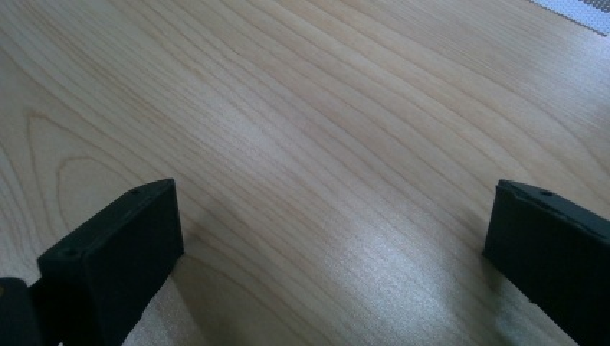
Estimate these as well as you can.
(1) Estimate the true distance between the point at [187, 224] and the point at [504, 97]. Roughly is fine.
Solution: 5 inches
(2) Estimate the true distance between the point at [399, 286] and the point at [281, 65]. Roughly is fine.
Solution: 4 inches
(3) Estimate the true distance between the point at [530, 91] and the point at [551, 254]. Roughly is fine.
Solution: 3 inches
